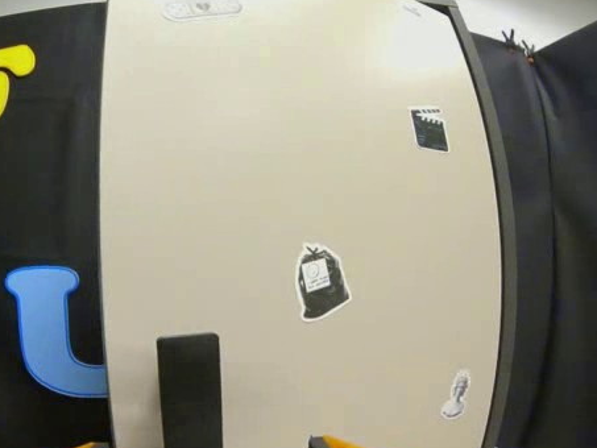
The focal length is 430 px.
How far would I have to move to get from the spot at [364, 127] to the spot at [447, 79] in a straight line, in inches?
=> 5.9 inches.
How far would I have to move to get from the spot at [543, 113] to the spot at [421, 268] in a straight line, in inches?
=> 45.1 inches.
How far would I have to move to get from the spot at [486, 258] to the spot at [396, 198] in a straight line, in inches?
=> 5.2 inches.
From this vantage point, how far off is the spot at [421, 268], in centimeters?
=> 31.9 centimeters.
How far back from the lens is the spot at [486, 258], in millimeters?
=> 373 millimeters.
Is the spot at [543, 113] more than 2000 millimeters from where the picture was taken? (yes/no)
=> No.
